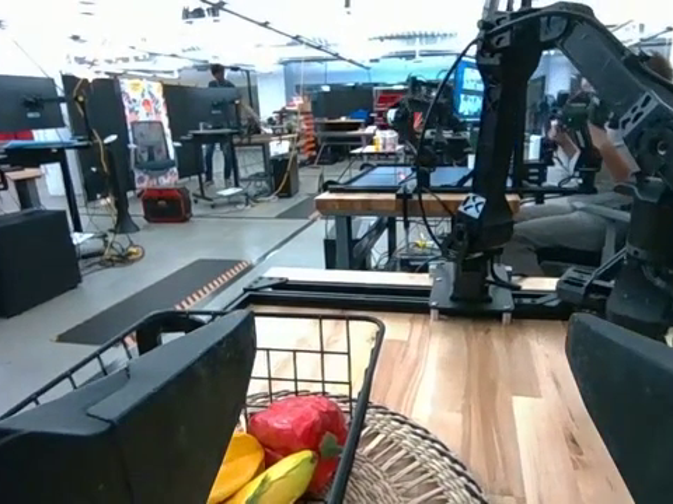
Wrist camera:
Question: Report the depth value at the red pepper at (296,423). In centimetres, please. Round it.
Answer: approximately 37 cm

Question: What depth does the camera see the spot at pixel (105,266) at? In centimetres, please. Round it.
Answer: approximately 373 cm

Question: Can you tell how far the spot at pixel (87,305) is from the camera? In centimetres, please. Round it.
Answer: approximately 296 cm

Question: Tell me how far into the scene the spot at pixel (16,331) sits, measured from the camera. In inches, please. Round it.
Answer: approximately 106 in

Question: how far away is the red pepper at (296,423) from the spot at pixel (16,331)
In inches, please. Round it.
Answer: approximately 115 in

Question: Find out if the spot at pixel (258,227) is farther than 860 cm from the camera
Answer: no

